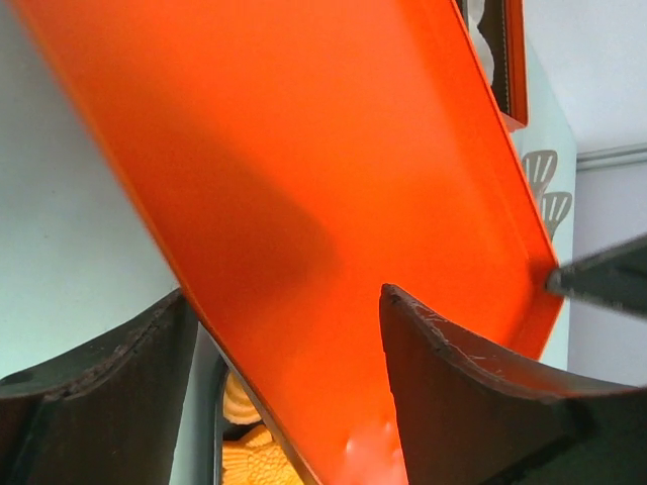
<question>How far does the camera sit from point (x=333, y=238) (centimetres)? Answer in a sentence.</question>
<answer>Point (x=333, y=238) appears at a camera distance of 17.0 cm.</answer>
<question>Determine the additional camera distance of point (x=15, y=105) over point (x=158, y=109). Give it in centimetres. Answer in a sentence.</question>
<answer>The depth of point (x=15, y=105) minus the depth of point (x=158, y=109) comes out to 2.3 cm.</answer>
<question>Now determine: point (x=79, y=158) or point (x=245, y=296), which is farther from the camera? Answer in a sentence.</question>
<answer>Of point (x=79, y=158) and point (x=245, y=296), the more remote from the camera is point (x=79, y=158).</answer>
<question>Verify: point (x=605, y=346) has smaller depth from the camera than point (x=383, y=298). Reply YES or NO.</question>
<answer>NO.</answer>
<question>what's the real distance point (x=333, y=238) to point (x=15, y=105)
Give it in centimetres. Answer in a sentence.</question>
<answer>The distance of point (x=333, y=238) from point (x=15, y=105) is about 13.3 cm.</answer>
